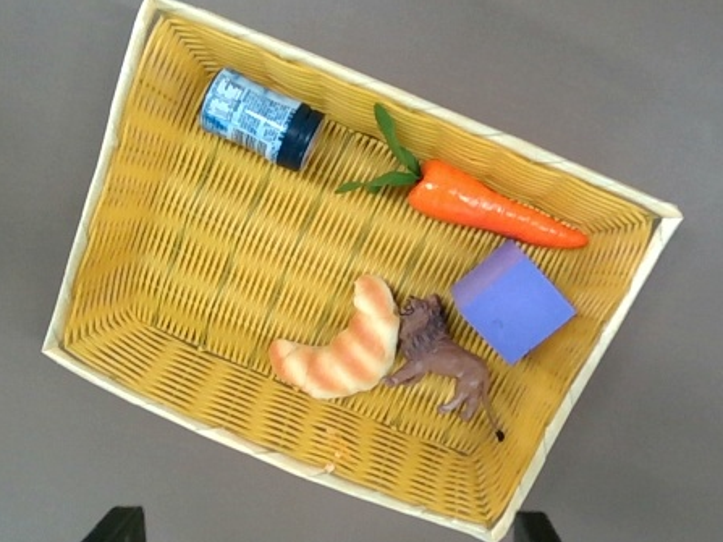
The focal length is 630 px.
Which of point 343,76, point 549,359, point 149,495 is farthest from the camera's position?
point 149,495

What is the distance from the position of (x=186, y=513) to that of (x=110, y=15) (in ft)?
1.411

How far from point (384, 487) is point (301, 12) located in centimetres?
36.6

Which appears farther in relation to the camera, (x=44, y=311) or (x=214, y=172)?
(x=44, y=311)

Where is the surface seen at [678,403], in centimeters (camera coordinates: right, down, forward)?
(26.7, 11.2, 51.3)

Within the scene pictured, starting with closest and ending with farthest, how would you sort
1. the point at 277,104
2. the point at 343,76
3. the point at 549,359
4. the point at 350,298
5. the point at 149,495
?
the point at 343,76, the point at 277,104, the point at 549,359, the point at 350,298, the point at 149,495

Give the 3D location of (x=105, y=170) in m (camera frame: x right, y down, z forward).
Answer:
(-0.177, -0.069, 0.440)

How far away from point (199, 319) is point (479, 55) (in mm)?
306

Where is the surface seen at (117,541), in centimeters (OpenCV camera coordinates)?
(-5.2, 5.8, 13.2)

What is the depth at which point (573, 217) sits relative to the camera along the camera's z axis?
0.466 meters

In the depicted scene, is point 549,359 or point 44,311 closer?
point 549,359

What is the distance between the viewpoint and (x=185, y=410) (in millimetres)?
477

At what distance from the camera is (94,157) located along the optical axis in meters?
0.511

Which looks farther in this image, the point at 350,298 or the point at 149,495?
the point at 149,495

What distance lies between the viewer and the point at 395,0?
0.467 m

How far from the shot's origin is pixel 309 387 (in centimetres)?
49.6

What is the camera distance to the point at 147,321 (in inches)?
20.93

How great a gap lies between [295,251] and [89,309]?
166mm

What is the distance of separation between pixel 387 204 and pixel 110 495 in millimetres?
374

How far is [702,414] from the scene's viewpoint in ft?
1.684

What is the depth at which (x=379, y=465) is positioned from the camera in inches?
19.49

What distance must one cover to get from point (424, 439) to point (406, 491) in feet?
0.191

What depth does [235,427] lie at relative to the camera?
0.481m
